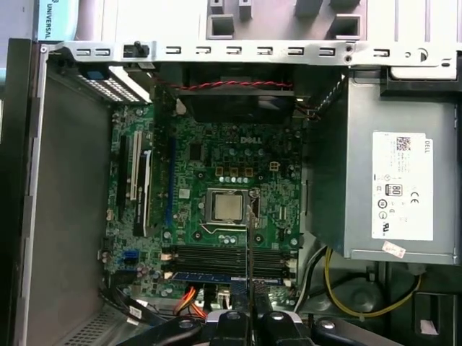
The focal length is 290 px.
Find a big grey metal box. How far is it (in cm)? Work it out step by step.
Position in the image: (369, 135)
Edges: (383, 260), (388, 98)
Size in the image = √((388 − 383)² + (260 − 98)²) = 162 px
Actual size ≈ 11.8 cm
Depth = focal length × actual size ÷ size in the image = 290 × 11.8 ÷ 162 = 21.1 cm
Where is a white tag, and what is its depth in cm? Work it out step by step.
Position in the image: (401, 155)
Edges: (402, 132), (402, 239)
Size in the image = 239 − 132 = 107 px
Actual size ≈ 7.7 cm
Depth = focal length × actual size ÷ size in the image = 290 × 7.7 ÷ 107 = 20.9 cm
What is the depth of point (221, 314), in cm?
11.2
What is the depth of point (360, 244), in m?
0.205
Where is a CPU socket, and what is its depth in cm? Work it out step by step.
Position in the image: (227, 205)
Edges: (205, 206), (246, 207)
Size in the image = √((246 − 205)² + (207 − 206)²) = 41 px
Actual size ≈ 4.9 cm
Depth = focal length × actual size ÷ size in the image = 290 × 4.9 ÷ 41 = 34.7 cm
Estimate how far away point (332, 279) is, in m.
0.351
